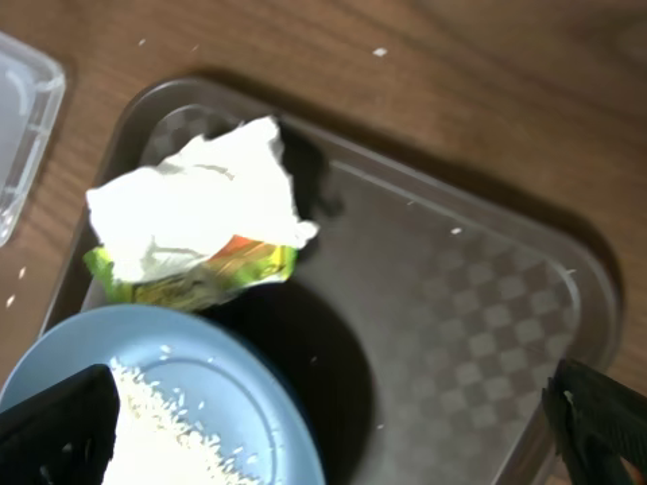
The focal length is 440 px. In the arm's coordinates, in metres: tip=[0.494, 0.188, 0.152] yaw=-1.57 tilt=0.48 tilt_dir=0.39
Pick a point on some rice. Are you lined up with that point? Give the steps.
Rice: at (165, 453)
Where the gripper would land: (380, 306)
Gap right in the image ≈ -0.132 m
Gap up in the image ≈ -0.096 m
Image right, in the arm's axes = (cos(yaw), sin(yaw)) = (cos(-1.57), sin(-1.57)) = (0.001, -1.000)
Image up, in the arm's axes = (-sin(yaw), cos(yaw)) = (1.000, 0.001)
Move = gap right × image right + gap up × image up = -0.132 × (0.001, -1.000) + (-0.096) × (1.000, 0.001) = (-0.096, 0.132) m
Goal = tip + move = (0.494, 0.188) + (-0.096, 0.132) = (0.398, 0.320) m
Length of the move = √((-0.096)² + 0.132²) = 0.163 m
Lined up (within 0.02 m)? 0.163 ≥ 0.02, so no
